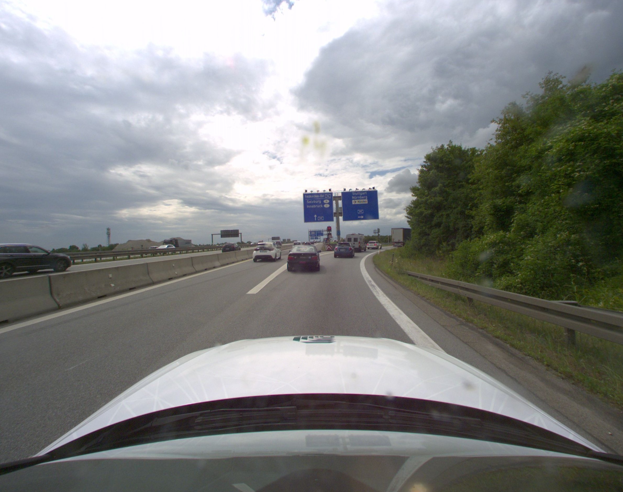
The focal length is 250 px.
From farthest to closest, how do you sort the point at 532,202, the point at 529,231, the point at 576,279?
the point at 529,231
the point at 532,202
the point at 576,279

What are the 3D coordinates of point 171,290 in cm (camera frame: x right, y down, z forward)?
(-466, 144, 848)

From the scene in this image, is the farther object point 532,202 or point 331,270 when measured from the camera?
point 331,270

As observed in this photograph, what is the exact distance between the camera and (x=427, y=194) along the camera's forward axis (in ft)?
63.4

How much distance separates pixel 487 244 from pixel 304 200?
134ft

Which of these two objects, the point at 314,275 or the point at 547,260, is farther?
the point at 314,275

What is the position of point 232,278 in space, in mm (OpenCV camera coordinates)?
(-3375, 1365, 10767)

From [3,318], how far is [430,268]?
16.3 m

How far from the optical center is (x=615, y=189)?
6.12 metres

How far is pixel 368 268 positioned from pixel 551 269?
7.98 m

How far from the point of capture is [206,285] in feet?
30.6

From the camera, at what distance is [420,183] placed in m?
20.6

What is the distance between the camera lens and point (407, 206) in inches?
843

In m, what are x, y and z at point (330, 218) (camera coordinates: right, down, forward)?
(3.65, -5.23, 48.67)

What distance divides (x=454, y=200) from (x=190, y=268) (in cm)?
1721

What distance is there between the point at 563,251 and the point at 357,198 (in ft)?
139

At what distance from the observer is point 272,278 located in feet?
35.3

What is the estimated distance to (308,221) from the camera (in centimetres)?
4866

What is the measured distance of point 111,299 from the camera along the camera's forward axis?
23.4ft

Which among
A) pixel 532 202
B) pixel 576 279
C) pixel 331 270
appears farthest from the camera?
pixel 331 270

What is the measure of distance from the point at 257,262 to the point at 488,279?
560 inches

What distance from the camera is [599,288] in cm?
590

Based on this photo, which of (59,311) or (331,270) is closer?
(59,311)
